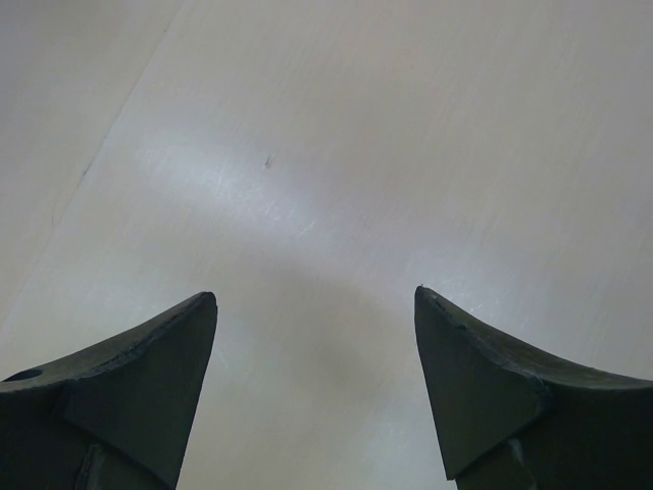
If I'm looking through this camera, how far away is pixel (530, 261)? 29.5 cm
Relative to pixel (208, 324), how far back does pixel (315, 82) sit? 18.5 cm
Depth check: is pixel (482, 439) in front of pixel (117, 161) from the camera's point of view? Yes
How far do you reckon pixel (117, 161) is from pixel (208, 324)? 25.6 cm
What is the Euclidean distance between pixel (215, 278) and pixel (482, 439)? 26.1 cm
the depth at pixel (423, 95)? 31.5 cm
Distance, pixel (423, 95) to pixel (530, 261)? 15.0 cm
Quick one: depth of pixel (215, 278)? 31.6 cm
